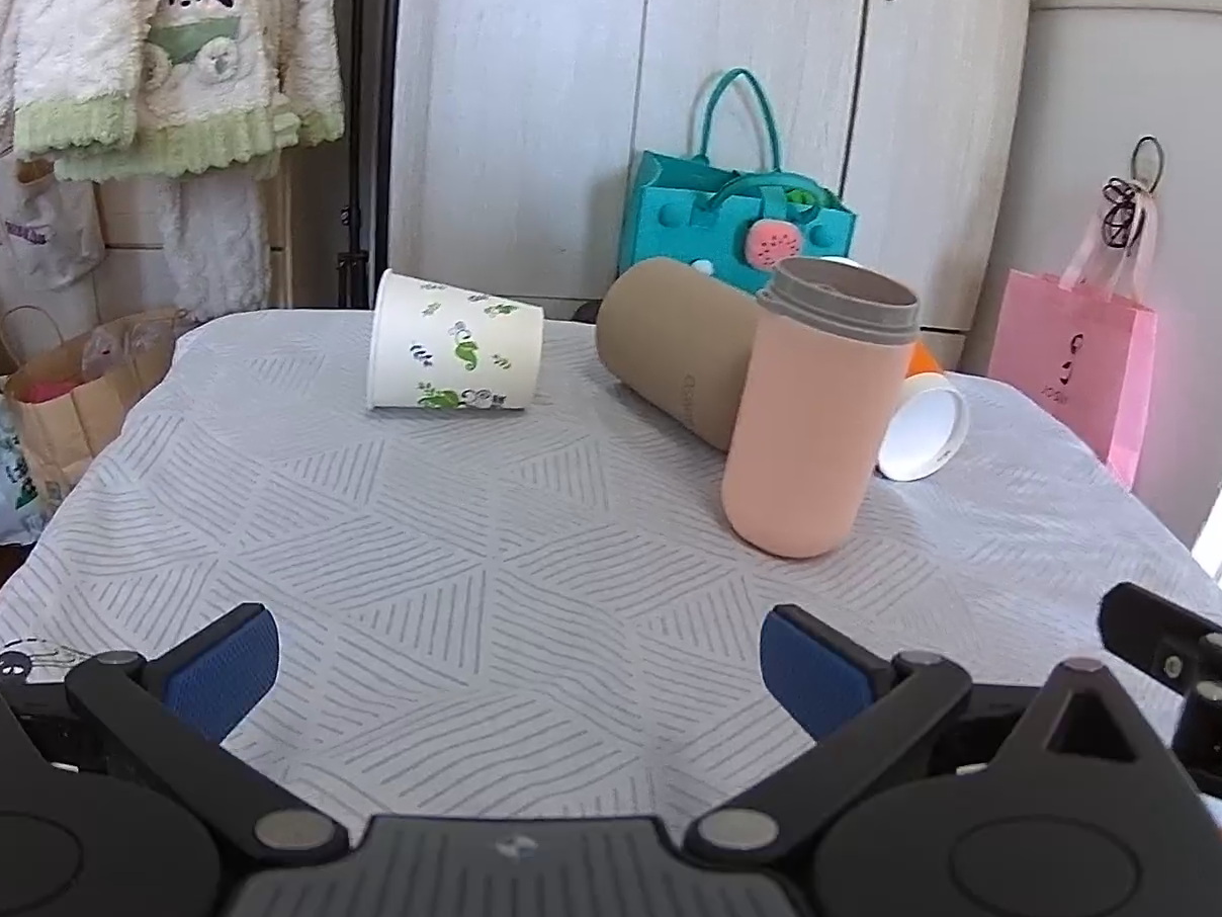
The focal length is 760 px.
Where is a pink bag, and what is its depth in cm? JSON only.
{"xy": [1077, 346], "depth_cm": 83.7}
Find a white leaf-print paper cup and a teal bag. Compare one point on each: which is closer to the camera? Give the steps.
White leaf-print paper cup: at (448, 346), depth ≈ 34.6 cm
Teal bag: at (690, 209), depth ≈ 86.6 cm
Depths: 34.6 < 86.6
Closer: white leaf-print paper cup
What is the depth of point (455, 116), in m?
0.978
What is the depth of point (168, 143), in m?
0.648
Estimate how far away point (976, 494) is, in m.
0.352
